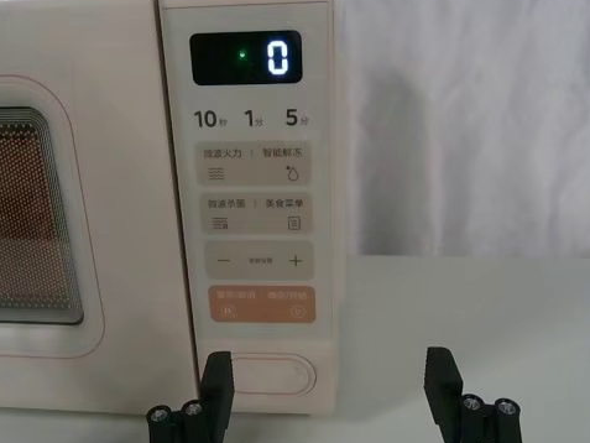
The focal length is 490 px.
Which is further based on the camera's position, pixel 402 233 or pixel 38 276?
pixel 402 233

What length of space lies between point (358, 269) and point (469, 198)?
0.593 ft

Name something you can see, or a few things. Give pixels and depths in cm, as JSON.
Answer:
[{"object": "button", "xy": [264, 375], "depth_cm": 28.9}]

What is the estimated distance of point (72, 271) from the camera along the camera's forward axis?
28.3 centimetres

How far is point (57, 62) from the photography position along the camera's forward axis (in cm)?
23.8

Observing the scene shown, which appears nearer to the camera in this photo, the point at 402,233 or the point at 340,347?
the point at 340,347

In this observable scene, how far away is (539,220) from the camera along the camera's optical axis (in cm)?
57.6

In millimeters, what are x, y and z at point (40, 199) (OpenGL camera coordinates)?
(-140, 12, -269)

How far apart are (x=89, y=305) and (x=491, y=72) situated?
0.463 meters

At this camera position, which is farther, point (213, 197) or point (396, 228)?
point (396, 228)

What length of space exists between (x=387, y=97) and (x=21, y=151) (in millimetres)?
392

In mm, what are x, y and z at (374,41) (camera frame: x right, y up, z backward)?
(87, 197, -523)

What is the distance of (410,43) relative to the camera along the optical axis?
52.1cm

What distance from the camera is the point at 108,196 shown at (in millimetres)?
261

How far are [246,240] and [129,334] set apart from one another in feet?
0.315

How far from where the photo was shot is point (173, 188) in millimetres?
255

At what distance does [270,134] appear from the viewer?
0.239m

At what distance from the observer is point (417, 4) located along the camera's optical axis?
0.506 metres
